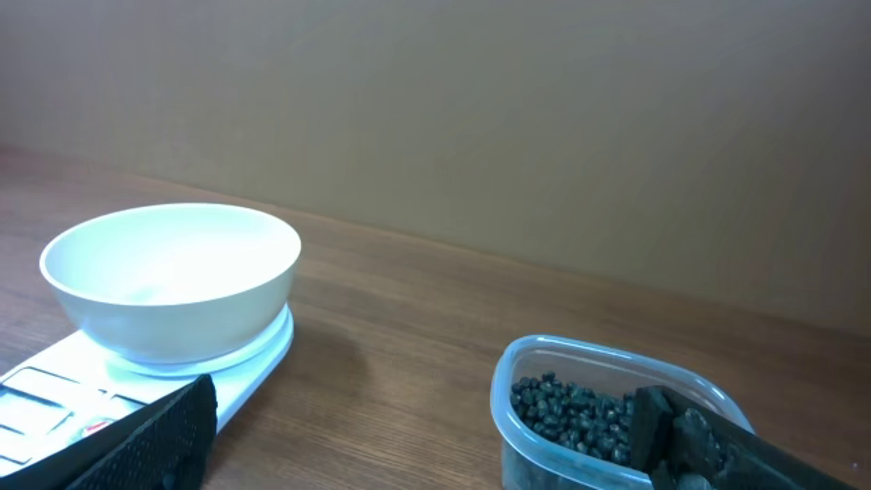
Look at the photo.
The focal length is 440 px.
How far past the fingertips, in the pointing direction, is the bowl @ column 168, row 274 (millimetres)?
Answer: Something like 266 mm.
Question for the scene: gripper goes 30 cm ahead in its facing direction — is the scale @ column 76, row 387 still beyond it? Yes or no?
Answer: no
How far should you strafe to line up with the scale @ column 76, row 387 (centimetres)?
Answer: Roughly 24 cm left.
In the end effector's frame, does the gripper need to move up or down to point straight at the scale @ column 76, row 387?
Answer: You'd move down.
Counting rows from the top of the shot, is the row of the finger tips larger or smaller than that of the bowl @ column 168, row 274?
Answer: The row number is larger for the finger tips.
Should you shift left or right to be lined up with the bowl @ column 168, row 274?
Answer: That's left.
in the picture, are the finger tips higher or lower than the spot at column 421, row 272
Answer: In the picture, the finger tips appear lower than the spot at column 421, row 272.
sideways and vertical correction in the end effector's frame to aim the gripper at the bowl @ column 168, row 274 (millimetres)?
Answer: It's 233 mm left and 113 mm down in the gripper's frame.
